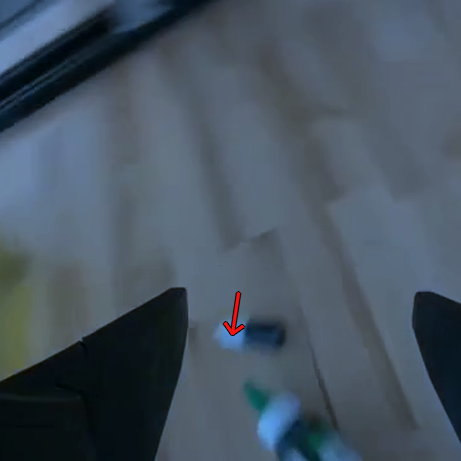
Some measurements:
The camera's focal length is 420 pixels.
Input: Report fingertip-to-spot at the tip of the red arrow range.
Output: My estimate: 17.8 cm.
